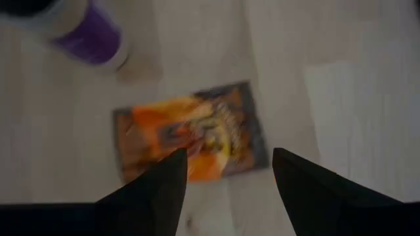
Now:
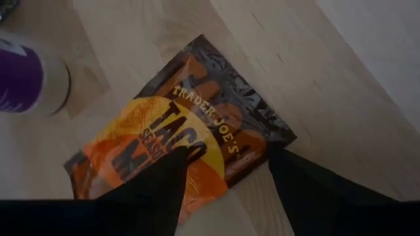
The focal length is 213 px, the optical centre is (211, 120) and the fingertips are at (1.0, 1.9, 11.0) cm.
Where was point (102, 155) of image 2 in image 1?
[148, 119]
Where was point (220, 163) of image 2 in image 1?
[224, 161]
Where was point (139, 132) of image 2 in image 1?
[184, 119]
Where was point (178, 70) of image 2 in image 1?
[225, 94]
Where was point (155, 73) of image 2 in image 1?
[207, 88]
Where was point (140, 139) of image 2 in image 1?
[183, 124]
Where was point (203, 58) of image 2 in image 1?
[243, 96]
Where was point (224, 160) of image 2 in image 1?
[228, 161]
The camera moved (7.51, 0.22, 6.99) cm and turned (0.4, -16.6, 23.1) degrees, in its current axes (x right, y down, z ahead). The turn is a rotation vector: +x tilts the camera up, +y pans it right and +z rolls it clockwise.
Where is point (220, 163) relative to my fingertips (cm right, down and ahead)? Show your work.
In image 1: (224, 161)
Lens distortion: small
Without the rotation = (224, 161) rotated by (-0.4, 16.6, -23.1) degrees = (304, 144)
Disparity in x = 304 - 220 = 84 px
Pixels from centre = 304 - 211 = 93 px
Depth = (focal length × move right - pixels from centre × move ahead) / disparity = (213 × 7.51 - 93 × 6.99) / 84 = (1599.63 - 650.07) / 84 = 949.56 / 84 = 11.3 cm
Right of the camera = (x - centre x) × depth / focal length = (220 - 211) × 11.3 / 213 = 0.5 cm
Down from the camera = (y - centre y) × depth / focal length = (163 - 120) × 11.3 / 213 = 2.3 cm
From the fingertips = (right, down, depth) - fingertips = (0.5, 2.3, 11.3) - (1.0, 1.9, 11.0) = (-0.5, 0.4, 0.3) cm
If I closed now, would that point be between the fingertips? yes
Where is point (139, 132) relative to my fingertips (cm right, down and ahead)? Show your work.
In image 1: (184, 119)
Lens distortion: small
Without the rotation = (184, 119) rotated by (-0.4, 16.6, -23.1) degrees = (247, 119)
Disparity in x = 247 - 139 = 108 px
Pixels from centre = 247 - 211 = 36 px
Depth = (focal length × move right - pixels from centre × move ahead) / disparity = (213 × 7.51 - 36 × 6.99) / 108 = (1599.63 - 251.64) / 108 = 1347.99 / 108 = 12.5 cm
Right of the camera = (x - centre x) × depth / focal length = (139 - 211) × 12.5 / 213 = -4.2 cm
Down from the camera = (y - centre y) × depth / focal length = (132 - 120) × 12.5 / 213 = 0.7 cm
From the fingertips = (right, down, depth) - fingertips = (-4.2, 0.7, 12.5) - (1.0, 1.9, 11.0) = (-5.2, -1.2, 1.5) cm
If I closed now, would that point be between the fingertips? no
